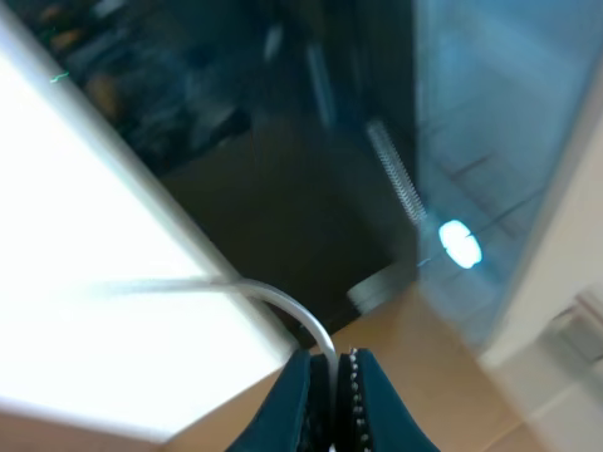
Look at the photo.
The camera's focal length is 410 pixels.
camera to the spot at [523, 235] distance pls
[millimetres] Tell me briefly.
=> About 1347 millimetres from the camera.
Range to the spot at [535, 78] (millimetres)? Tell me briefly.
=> About 882 millimetres.
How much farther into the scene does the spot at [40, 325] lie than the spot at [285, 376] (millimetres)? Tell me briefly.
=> The spot at [40, 325] sits 500 millimetres further back.
